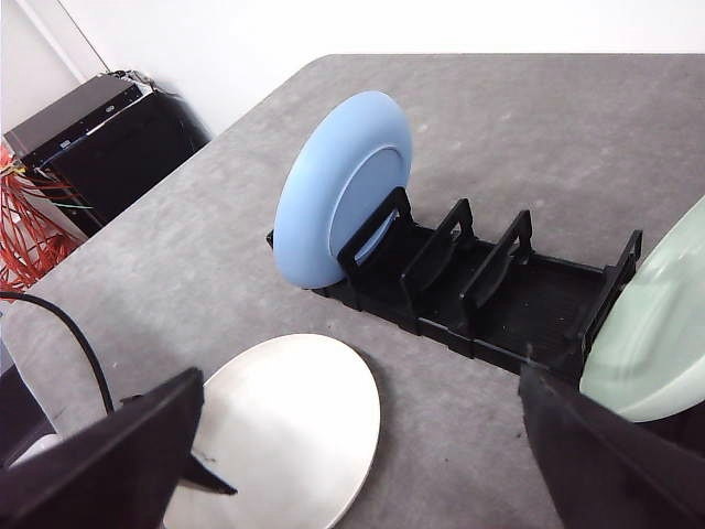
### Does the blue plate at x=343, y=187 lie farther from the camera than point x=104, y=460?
yep

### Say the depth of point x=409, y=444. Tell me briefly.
Point x=409, y=444 appears at a camera distance of 0.396 m.

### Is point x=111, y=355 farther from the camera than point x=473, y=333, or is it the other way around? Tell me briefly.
Measured from the camera, the farther of point x=111, y=355 and point x=473, y=333 is point x=111, y=355.

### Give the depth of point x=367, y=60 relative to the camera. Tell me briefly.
In this image, the depth of point x=367, y=60 is roughly 0.966 m.

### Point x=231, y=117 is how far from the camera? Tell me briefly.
Along the camera's viewing axis, point x=231, y=117 is 1.587 m out.

